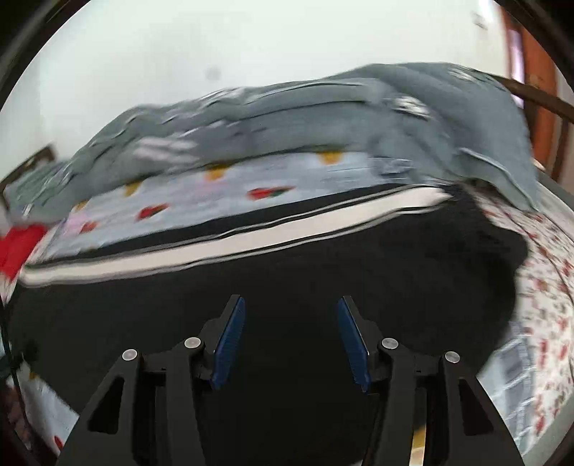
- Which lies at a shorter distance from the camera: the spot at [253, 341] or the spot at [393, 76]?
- The spot at [253, 341] is closest.
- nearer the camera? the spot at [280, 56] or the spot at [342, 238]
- Going with the spot at [342, 238].
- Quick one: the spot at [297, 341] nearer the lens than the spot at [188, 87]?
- Yes.
